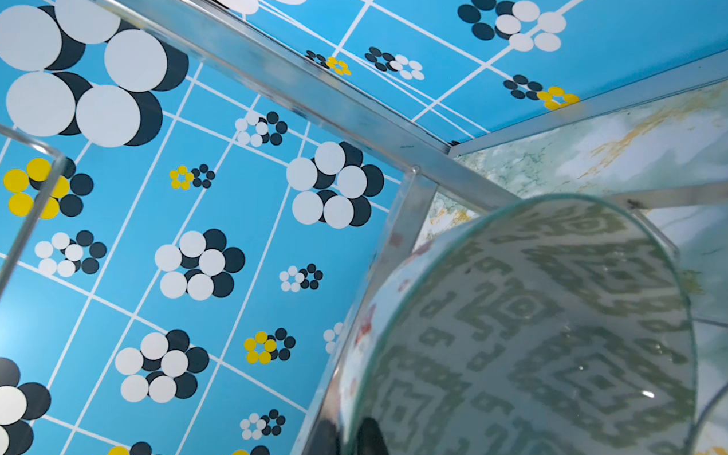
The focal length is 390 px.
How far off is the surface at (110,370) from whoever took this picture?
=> 0.507 m
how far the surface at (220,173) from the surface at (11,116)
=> 0.271 m
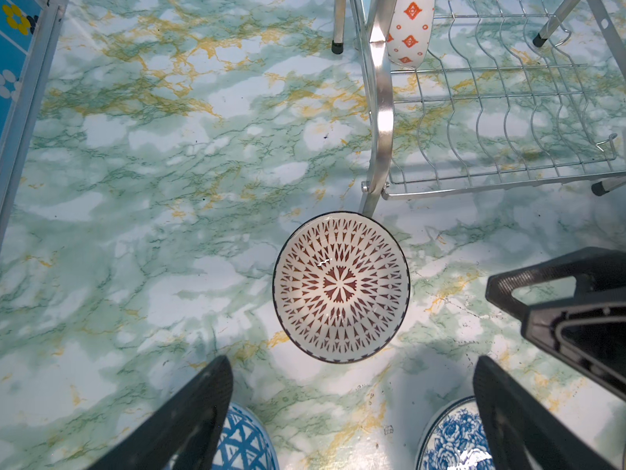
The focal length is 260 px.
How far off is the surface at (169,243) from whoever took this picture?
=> 0.296 m
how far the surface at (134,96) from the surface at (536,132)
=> 0.517 m
